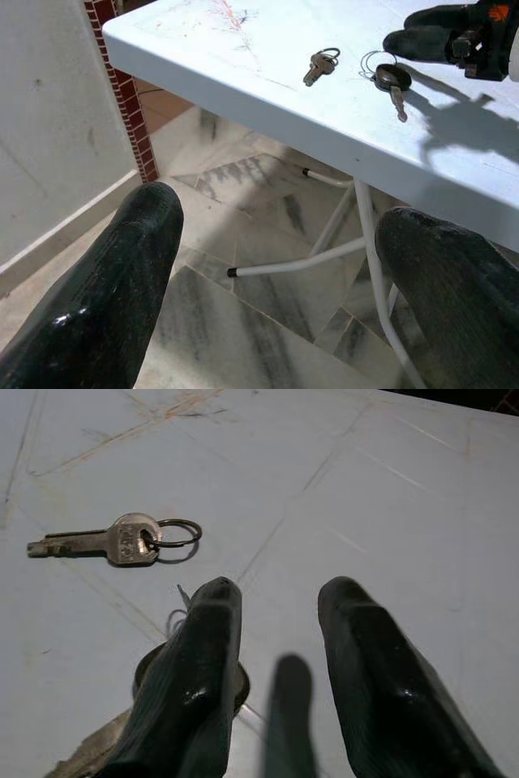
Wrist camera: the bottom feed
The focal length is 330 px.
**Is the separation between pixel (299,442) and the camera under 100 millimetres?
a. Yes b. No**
b. No

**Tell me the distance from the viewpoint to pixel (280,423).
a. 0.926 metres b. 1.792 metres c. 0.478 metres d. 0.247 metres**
d. 0.247 metres

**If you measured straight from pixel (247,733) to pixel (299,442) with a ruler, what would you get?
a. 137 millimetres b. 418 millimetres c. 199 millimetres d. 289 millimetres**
c. 199 millimetres

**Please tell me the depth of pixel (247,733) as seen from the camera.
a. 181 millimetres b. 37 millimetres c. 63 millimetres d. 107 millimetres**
d. 107 millimetres

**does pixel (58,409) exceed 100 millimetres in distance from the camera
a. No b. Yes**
b. Yes

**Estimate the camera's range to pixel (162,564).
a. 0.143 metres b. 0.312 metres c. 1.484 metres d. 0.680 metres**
a. 0.143 metres

